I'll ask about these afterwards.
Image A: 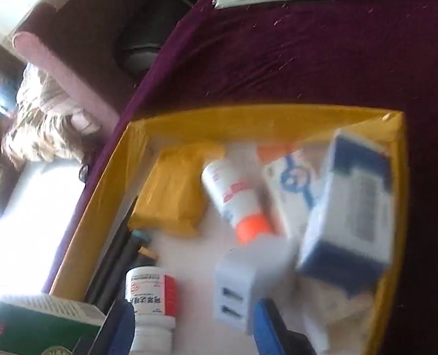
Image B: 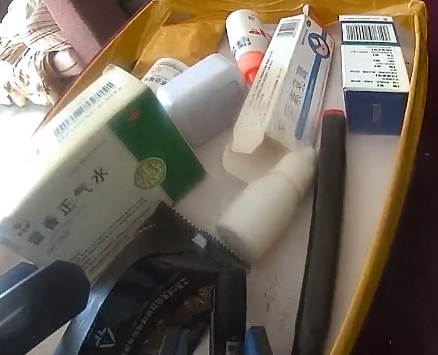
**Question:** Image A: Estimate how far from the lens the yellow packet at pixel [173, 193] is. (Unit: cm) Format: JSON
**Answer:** {"value_cm": 22.4}

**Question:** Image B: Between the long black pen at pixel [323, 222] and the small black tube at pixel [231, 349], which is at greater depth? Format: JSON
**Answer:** {"value": "long black pen"}

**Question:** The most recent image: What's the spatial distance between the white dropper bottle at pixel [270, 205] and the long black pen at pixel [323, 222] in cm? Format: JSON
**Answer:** {"value_cm": 2.4}

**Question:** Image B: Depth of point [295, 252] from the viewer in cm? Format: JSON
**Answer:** {"value_cm": 15.2}

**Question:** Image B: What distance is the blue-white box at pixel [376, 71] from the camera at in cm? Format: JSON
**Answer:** {"value_cm": 15.5}

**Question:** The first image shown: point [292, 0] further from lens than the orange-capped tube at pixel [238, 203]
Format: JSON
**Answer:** {"value": true}

